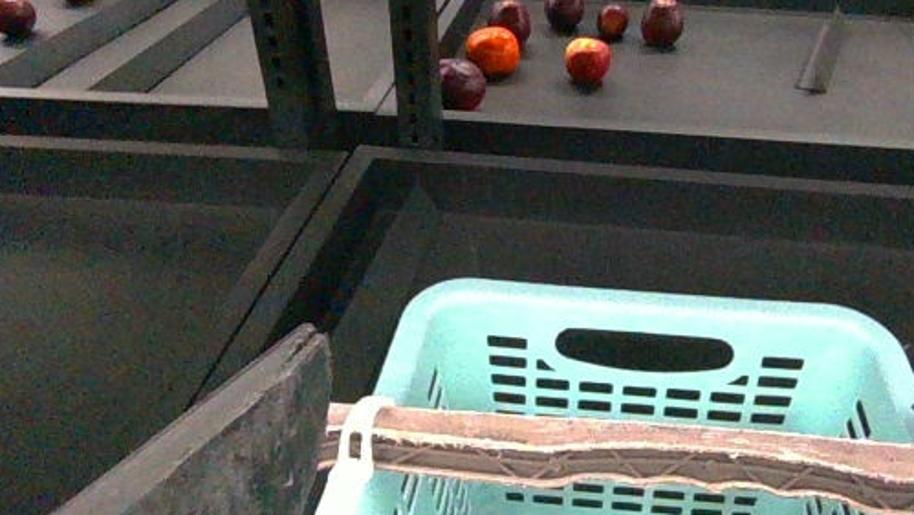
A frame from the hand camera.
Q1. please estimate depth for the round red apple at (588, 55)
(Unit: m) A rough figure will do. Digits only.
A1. 1.20

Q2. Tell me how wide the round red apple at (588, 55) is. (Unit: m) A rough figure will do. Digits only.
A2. 0.08

